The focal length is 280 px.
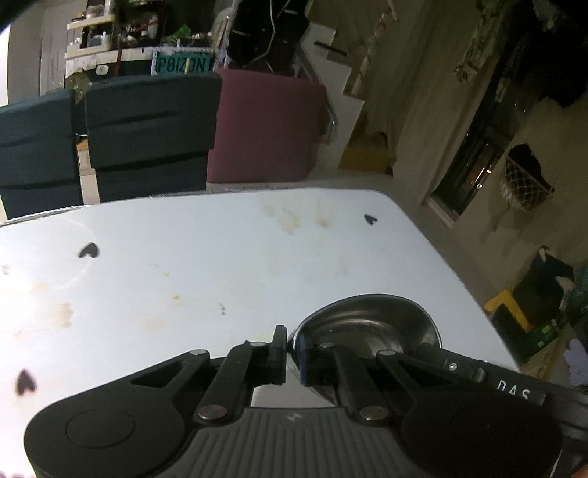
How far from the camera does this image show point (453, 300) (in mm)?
375

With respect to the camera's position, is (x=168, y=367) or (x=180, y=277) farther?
(x=180, y=277)

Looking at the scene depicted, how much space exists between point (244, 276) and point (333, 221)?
0.593ft

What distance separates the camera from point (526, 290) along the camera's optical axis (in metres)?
1.278

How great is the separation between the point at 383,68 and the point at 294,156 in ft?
3.891

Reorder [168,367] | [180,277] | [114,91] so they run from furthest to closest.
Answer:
1. [114,91]
2. [180,277]
3. [168,367]

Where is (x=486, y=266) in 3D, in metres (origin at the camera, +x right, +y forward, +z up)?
(1.492, 1.755, 0.025)

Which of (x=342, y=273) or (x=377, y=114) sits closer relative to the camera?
(x=342, y=273)

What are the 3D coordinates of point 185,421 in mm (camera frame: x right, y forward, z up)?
(-26, 55, -36)

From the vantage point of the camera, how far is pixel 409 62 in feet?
5.956

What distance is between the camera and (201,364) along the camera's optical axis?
0.085 metres

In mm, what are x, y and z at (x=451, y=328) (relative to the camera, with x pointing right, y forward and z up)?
(223, 335, -83)

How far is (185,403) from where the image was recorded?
0.064 meters

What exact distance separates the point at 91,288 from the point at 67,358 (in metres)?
0.083

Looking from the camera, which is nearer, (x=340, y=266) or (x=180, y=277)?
(x=180, y=277)

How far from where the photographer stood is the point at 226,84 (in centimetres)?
120.6

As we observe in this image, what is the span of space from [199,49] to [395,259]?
1.665 metres

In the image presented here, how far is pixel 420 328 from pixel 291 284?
15.9 cm

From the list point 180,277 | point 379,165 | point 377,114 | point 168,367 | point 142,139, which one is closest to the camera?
point 168,367

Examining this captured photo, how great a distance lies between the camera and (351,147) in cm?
219.5

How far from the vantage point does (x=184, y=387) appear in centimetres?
7.0

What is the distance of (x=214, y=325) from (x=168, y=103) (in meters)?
0.644

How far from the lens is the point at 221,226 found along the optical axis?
347mm
